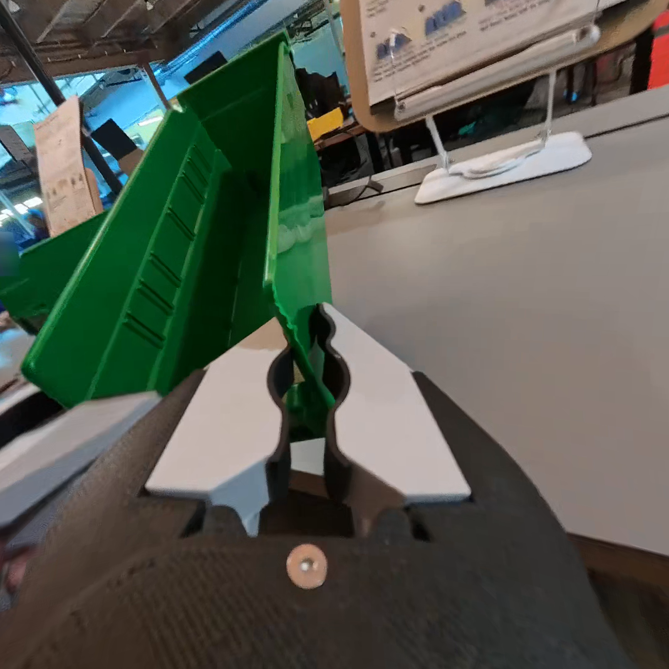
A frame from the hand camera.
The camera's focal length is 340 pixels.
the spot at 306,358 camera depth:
121 mm
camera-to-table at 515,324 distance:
274 mm
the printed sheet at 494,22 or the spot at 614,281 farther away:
the printed sheet at 494,22
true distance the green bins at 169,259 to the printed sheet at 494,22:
467 mm
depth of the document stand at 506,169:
523 mm
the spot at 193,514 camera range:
59 mm
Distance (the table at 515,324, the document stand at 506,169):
364 mm
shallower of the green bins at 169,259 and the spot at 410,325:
the green bins at 169,259
